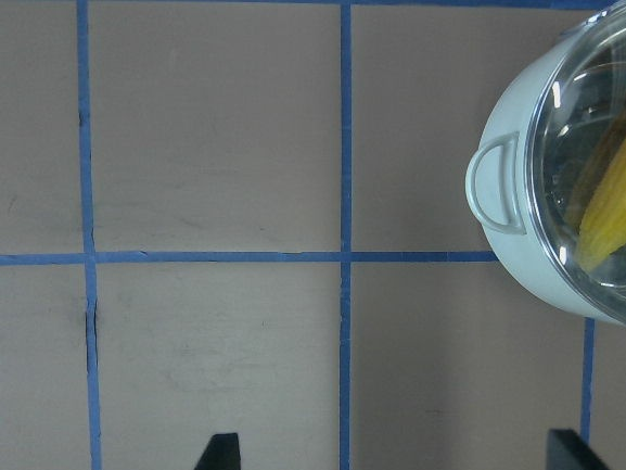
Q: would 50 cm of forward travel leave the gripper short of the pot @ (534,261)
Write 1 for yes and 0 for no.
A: 0
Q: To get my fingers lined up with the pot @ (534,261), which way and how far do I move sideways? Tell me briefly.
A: The lateral move that lines the hand up with the pot @ (534,261) is 0.124 m right.
